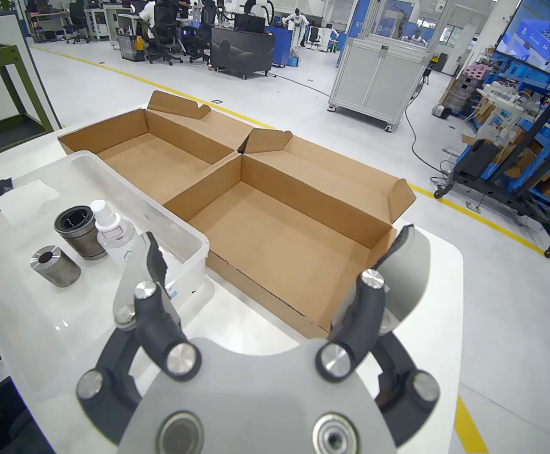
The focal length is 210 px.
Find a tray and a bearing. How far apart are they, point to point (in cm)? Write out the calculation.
Tray: at (141, 202), depth ≈ 29.7 cm
Bearing: at (79, 230), depth ≈ 27.1 cm
Difference across the image ≈ 8.2 cm
Depth difference = 29.7 − 27.1 = 2.6 cm
Distance = √(difference across the image² + depth difference²) = √(8.2² + 2.6²) = 8.6 cm
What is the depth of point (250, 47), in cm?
325.9
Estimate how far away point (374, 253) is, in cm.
35.5
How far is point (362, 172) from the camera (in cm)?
54.8
